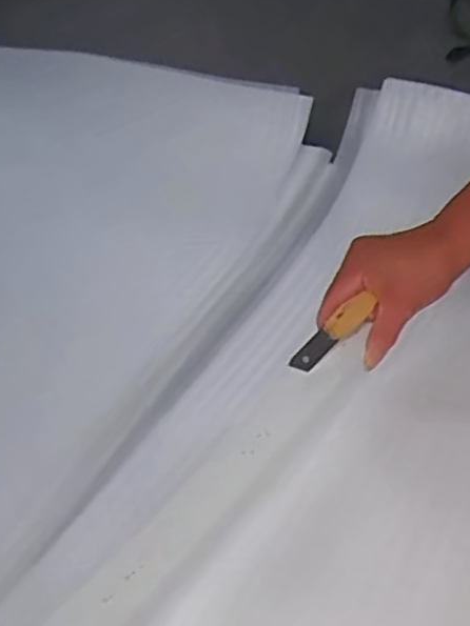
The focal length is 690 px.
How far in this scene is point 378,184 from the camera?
0.790m

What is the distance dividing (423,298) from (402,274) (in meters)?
0.026

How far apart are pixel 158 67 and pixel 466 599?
29.32 inches

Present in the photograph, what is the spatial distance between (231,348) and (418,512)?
0.796 feet

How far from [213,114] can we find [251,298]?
32.5cm

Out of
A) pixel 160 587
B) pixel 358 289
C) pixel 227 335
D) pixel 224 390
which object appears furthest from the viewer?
pixel 227 335

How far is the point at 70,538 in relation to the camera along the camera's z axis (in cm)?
55.8

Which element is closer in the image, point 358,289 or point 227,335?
point 358,289

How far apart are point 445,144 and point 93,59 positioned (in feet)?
1.661

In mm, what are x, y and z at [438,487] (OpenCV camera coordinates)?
(160, 136, 546)

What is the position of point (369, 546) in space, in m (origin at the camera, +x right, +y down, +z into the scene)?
(0.098, 0.169, 0.516)

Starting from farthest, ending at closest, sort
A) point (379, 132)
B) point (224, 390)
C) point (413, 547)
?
point (379, 132)
point (224, 390)
point (413, 547)

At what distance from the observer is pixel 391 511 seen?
535 mm

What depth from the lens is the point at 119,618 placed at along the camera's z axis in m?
0.449

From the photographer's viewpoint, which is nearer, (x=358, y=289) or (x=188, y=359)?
(x=358, y=289)

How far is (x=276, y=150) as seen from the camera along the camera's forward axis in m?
0.931

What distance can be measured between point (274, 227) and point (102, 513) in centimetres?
38.2

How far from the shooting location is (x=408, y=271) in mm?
543

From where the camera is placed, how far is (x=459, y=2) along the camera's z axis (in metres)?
1.370

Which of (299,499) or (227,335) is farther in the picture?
(227,335)

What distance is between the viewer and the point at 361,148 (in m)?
0.803

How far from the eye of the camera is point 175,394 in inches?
25.69

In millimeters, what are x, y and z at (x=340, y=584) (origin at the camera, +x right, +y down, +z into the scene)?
(74, 188, 497)
